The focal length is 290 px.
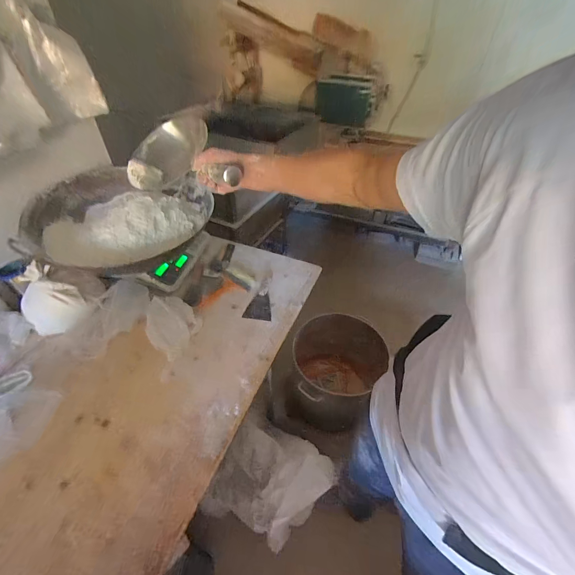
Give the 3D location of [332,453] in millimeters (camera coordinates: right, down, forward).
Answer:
(204, 750, 1318)

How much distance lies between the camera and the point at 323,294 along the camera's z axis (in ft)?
6.96

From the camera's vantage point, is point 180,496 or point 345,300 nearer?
point 180,496

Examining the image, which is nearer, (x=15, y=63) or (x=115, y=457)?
(x=115, y=457)

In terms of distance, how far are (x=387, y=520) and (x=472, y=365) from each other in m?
1.08

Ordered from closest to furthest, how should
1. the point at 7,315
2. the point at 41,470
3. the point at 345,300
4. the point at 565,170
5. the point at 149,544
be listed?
the point at 565,170 < the point at 149,544 < the point at 41,470 < the point at 7,315 < the point at 345,300

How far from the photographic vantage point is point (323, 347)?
151.0 cm

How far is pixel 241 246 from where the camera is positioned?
3.724 ft

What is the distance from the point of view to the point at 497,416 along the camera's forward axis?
226 millimetres

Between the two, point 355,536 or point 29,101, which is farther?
point 355,536

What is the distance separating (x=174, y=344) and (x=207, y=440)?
0.930 ft

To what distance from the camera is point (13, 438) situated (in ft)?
2.13

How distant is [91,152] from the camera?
924 mm

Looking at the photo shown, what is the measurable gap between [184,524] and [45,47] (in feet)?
3.91

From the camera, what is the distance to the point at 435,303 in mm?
2132

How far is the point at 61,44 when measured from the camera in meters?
0.78

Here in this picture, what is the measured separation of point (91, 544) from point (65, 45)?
1.18 meters

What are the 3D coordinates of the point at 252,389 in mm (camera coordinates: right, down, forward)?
(-90, 265, 757)

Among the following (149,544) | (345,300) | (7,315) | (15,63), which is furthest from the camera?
(345,300)

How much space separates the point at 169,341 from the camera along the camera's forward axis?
829 mm

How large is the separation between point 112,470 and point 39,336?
1.484 ft

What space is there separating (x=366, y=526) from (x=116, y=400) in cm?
93.6

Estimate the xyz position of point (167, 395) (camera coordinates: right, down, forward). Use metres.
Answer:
(-0.304, 0.272, 0.740)
